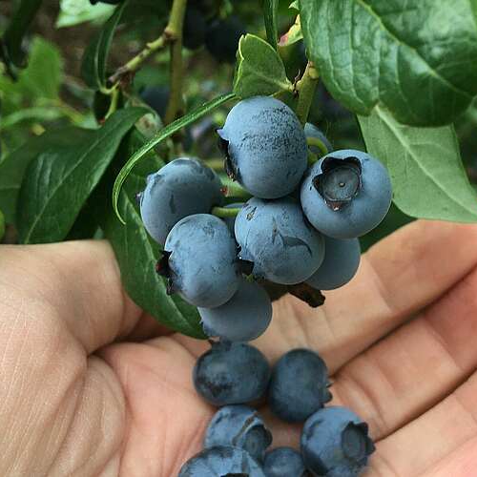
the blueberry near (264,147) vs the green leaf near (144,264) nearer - The blueberry.
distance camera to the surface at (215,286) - 0.18 meters.
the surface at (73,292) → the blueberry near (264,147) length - 0.08 meters.
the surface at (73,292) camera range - 0.23 meters.
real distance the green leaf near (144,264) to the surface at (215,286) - 0.04 meters.
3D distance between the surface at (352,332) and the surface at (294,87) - 0.11 meters.
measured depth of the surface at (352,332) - 0.27 meters.
